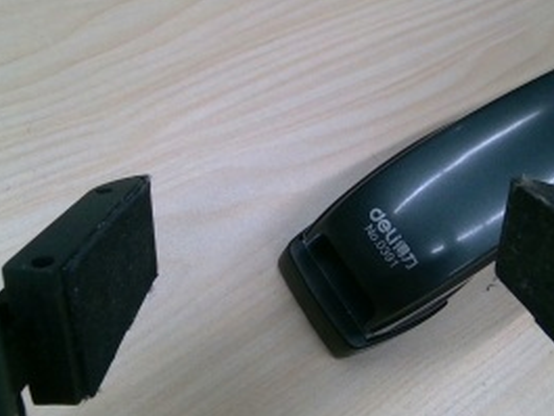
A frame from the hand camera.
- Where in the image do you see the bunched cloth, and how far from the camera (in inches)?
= no bunched cloth in view
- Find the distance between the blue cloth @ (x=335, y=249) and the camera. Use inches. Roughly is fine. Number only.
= no blue cloth in view
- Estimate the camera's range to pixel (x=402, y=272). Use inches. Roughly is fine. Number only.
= 5
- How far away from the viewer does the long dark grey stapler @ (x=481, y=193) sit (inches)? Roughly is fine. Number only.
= 6
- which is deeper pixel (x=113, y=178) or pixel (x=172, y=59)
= pixel (x=172, y=59)
